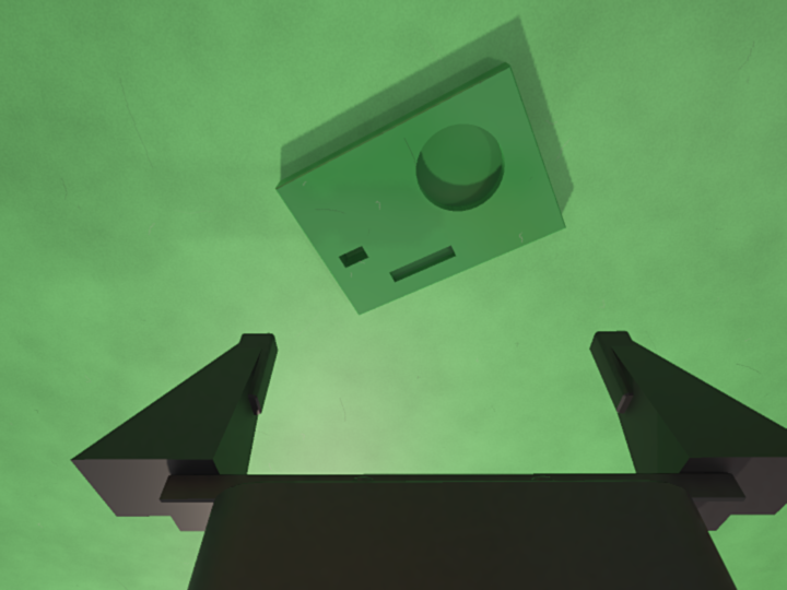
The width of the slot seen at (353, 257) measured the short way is 6 mm.
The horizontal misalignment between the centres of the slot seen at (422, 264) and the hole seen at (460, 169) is 42 mm.
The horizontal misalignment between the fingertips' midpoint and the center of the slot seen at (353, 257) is 29 mm.
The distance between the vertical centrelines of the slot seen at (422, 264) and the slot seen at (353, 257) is 28 mm.
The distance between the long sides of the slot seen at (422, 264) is 5 mm.
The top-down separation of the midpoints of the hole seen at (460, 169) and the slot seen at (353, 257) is 55 mm.
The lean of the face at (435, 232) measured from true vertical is 90 deg.
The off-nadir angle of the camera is 32 deg.
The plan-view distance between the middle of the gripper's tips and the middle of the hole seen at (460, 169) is 32 mm.
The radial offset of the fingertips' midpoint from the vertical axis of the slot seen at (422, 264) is 10 mm.
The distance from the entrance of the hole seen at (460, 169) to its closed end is 6 mm.
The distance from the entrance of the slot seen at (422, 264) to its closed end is 4 mm.
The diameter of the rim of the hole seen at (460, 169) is 33 mm.
